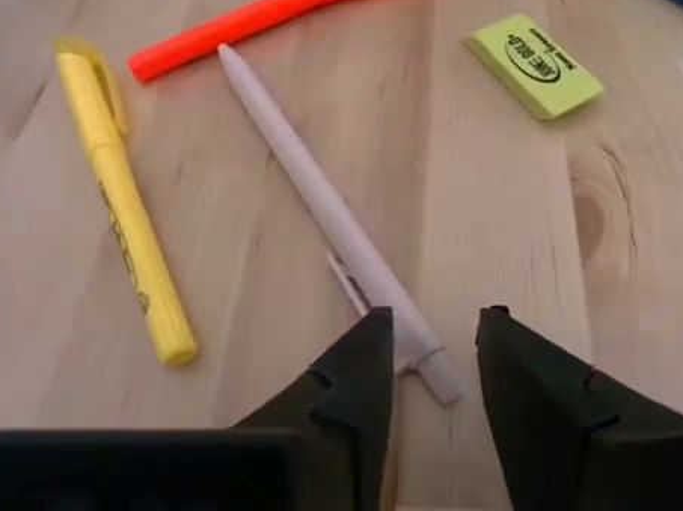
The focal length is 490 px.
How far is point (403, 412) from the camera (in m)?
0.114
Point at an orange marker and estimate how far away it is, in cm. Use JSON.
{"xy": [279, 15], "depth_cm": 17.9}
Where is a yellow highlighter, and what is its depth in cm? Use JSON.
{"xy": [124, 201], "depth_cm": 14.2}
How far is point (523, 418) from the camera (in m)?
0.078
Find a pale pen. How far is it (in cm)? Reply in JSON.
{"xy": [333, 225], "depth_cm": 13.5}
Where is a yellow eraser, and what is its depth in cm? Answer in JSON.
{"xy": [534, 65], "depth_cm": 15.4}
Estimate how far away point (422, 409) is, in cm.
11.5
